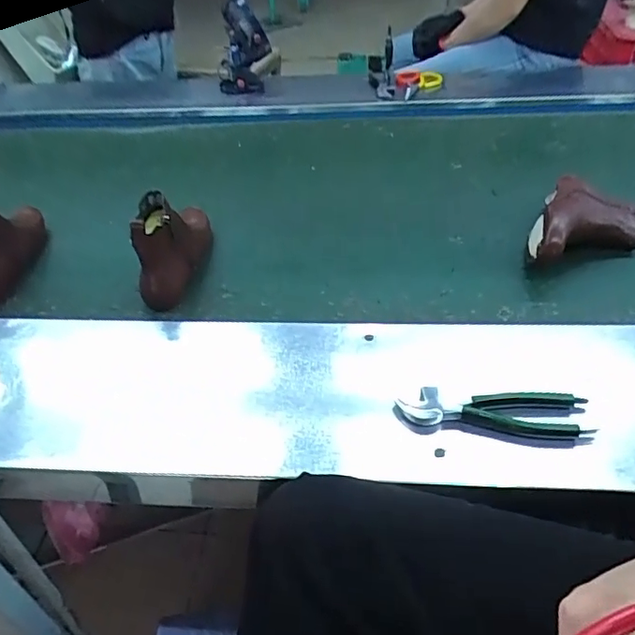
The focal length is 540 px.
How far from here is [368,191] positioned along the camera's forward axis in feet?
3.434

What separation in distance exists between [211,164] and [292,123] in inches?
8.55

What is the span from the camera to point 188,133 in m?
1.250

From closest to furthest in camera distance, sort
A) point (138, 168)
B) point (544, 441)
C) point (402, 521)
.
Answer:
point (402, 521) → point (544, 441) → point (138, 168)

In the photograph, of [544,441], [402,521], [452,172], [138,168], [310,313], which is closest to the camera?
[402,521]

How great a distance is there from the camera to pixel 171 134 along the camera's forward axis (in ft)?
4.083

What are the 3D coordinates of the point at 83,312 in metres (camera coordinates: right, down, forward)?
(-0.324, -0.007, 0.736)

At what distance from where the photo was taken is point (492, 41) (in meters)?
1.396

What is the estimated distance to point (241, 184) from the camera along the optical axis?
45.33 inches

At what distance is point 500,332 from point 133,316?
0.483m

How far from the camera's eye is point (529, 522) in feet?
1.618

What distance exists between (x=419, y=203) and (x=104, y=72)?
3.908 feet

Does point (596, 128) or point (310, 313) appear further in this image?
point (596, 128)

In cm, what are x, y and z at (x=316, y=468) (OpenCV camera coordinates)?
(-0.2, 15.2, 53.5)

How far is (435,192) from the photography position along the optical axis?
104.4 centimetres

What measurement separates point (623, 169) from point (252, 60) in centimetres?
86.0

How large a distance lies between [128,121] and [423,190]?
0.734 metres

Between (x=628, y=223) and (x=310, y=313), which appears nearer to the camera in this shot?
(x=310, y=313)

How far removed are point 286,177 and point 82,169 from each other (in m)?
0.461

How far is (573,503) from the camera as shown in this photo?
1.630 feet

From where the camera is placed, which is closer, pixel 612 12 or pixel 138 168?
pixel 138 168

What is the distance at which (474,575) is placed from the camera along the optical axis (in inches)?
17.89

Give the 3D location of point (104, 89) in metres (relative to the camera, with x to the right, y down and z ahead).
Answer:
(-0.621, -0.662, 1.579)
